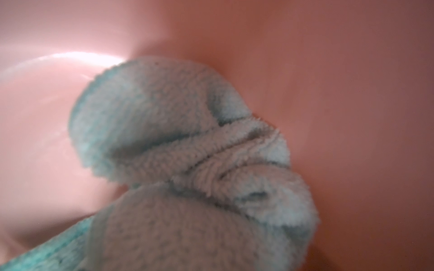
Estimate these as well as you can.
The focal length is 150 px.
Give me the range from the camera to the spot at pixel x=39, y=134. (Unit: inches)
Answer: 3.0 inches.
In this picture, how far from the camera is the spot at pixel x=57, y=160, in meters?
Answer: 0.085 meters.
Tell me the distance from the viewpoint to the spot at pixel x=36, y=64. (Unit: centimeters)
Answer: 6.3 centimeters.
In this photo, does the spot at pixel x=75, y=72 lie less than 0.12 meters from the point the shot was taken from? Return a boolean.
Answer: True
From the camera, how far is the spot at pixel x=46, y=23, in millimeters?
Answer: 53 millimeters.
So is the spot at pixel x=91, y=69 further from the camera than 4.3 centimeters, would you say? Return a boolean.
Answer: True
